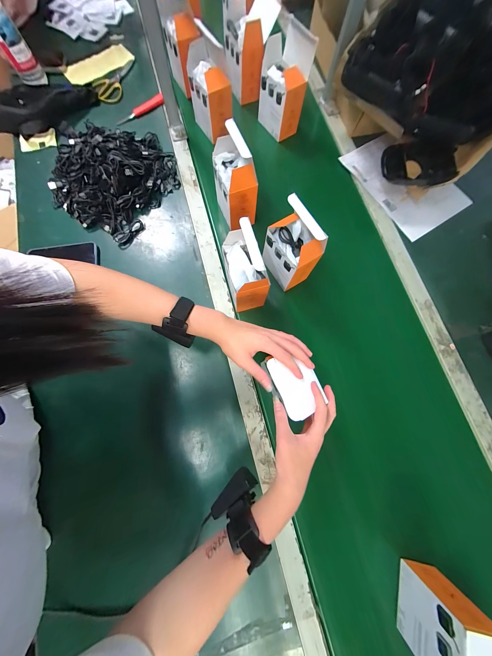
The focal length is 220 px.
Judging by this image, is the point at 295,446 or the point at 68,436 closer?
the point at 295,446

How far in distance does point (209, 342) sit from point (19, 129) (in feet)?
2.436

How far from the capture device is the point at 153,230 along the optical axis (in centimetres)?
51.3

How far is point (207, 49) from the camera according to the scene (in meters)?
0.493

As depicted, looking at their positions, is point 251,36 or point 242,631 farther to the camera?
point 251,36

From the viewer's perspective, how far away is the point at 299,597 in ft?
1.181

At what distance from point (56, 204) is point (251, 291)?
0.532 meters

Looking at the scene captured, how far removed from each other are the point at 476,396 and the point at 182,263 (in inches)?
27.14

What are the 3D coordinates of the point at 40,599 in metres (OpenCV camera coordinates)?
(-0.215, 0.283, 0.225)

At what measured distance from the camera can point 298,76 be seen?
49.3 cm

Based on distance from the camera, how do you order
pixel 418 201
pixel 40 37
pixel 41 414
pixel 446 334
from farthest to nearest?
1. pixel 40 37
2. pixel 418 201
3. pixel 446 334
4. pixel 41 414

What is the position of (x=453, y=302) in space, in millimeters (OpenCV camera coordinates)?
(485, -60, 503)

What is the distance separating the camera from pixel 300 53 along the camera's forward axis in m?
0.487

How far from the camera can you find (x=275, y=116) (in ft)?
1.842

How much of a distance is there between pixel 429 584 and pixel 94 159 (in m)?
1.004

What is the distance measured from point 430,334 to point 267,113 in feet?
2.257

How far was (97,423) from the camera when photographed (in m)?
0.466

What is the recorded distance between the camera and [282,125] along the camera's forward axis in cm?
58.6

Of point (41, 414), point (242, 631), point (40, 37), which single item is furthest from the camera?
point (40, 37)

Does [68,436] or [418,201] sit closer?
[68,436]

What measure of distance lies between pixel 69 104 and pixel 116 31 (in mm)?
348

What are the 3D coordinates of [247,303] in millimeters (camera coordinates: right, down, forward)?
(2, -49, 439)

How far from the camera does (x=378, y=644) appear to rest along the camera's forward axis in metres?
0.390
